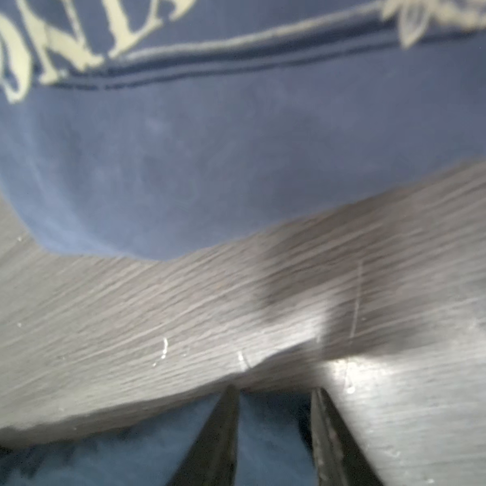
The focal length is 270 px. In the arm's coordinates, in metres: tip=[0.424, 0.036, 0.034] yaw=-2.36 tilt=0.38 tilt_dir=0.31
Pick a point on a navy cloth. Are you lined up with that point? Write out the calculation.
Navy cloth: pixel (155, 140)
Spot straight below the gripper: (290, 362)
Offset right in the picture ≈ -0.027 m
Offset up in the picture ≈ 0.079 m
Picture right, in the arm's axes = (cos(yaw), sin(yaw)) = (cos(-2.36), sin(-2.36)) = (-0.710, -0.704)
Picture up, in the arm's axes = (-sin(yaw), cos(yaw)) = (0.704, -0.710)
Move = offset right × picture right + offset up × picture up = -0.027 × (-0.710, -0.704) + 0.079 × (0.704, -0.710) = (0.075, -0.037) m
New position = tip + move = (0.424, 0.036) + (0.075, -0.037) = (0.499, -0.001) m
Distance to move = √(0.075² + (-0.037)²) = 0.084 m
Lined up (within 0.02 m)? 0.084 ≥ 0.02, so no
